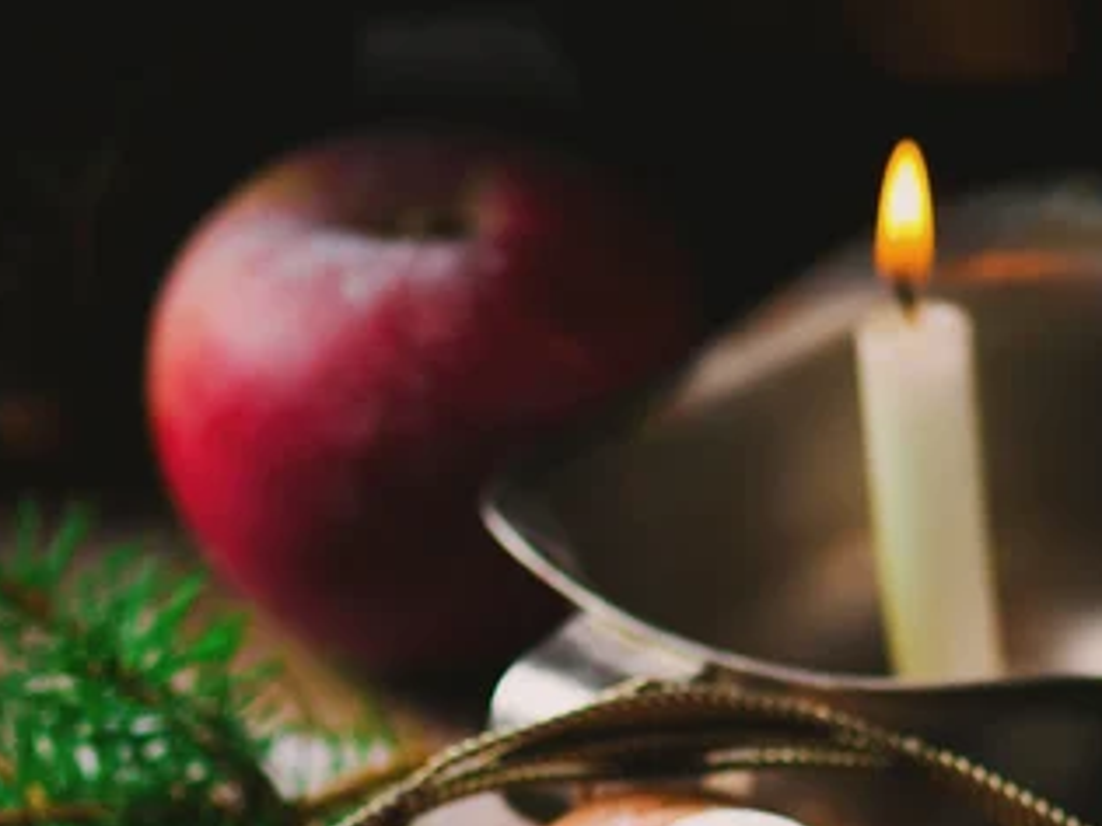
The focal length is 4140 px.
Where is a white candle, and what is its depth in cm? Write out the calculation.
Location: (925, 453)
Edge pixels: (897, 152), (946, 677)
Size in pixels = sqrt((946 - 897)^2 + (677 - 152)^2) = 527 px
Physical size: about 8.1 cm
Depth = focal length * physical size / size in pixels = 4140 * 8.1 / 527 = 63.6 cm
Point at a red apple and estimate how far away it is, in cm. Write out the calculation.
Location: (400, 379)
Edge pixels: (253, 596), (554, 155)
Size in pixels = sqrt((554 - 253)^2 + (596 - 155)^2) = 534 px
Physical size: about 9.4 cm
Depth = focal length * physical size / size in pixels = 4140 * 9.4 / 534 = 72.9 cm
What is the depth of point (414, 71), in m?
0.84
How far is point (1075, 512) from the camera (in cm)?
68.5
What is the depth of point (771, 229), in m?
0.82
